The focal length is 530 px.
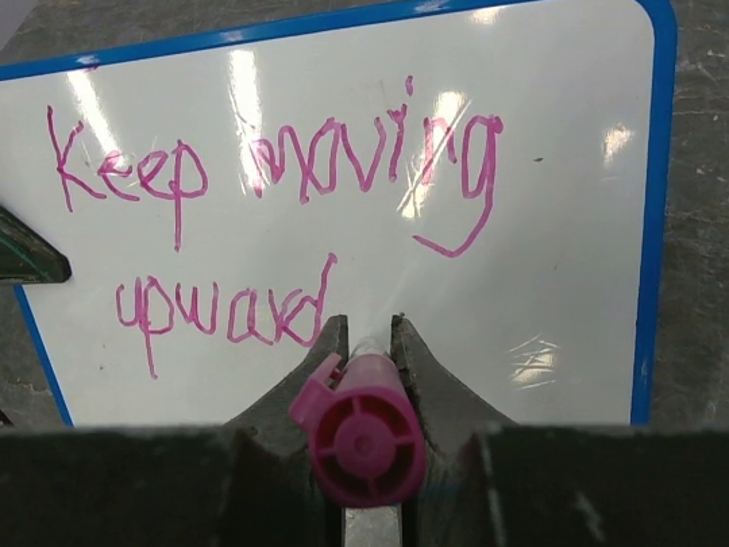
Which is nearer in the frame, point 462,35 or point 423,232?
point 462,35

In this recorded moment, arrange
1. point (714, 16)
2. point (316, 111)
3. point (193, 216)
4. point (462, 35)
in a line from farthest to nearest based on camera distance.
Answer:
point (714, 16), point (193, 216), point (316, 111), point (462, 35)

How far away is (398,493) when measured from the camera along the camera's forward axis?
71 mm

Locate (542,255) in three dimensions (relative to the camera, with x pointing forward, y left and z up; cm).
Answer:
(18.4, -6.2, 0.6)

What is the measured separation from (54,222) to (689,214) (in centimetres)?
31.3

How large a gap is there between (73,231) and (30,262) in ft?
0.092

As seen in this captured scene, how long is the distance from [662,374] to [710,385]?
2.0 cm

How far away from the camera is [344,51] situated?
0.182 meters

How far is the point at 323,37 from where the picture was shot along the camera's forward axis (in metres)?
0.183

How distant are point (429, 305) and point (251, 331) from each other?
84 mm

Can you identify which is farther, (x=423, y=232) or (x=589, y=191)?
(x=423, y=232)

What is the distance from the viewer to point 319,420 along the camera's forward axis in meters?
0.076

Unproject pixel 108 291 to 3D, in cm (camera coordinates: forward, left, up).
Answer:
(25.8, 12.4, -0.8)

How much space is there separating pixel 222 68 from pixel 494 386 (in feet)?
0.529

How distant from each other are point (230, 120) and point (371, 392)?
161 mm

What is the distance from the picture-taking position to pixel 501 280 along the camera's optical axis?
19.2 centimetres

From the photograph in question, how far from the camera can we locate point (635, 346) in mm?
182

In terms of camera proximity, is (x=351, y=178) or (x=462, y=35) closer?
(x=462, y=35)

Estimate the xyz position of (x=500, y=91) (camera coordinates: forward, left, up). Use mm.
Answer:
(170, -44, 60)

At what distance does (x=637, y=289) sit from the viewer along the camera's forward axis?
0.176 metres

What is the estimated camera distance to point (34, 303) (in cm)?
27.8

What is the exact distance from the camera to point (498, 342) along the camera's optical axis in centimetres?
20.0

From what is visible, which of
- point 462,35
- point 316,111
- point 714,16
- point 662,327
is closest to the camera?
point 462,35
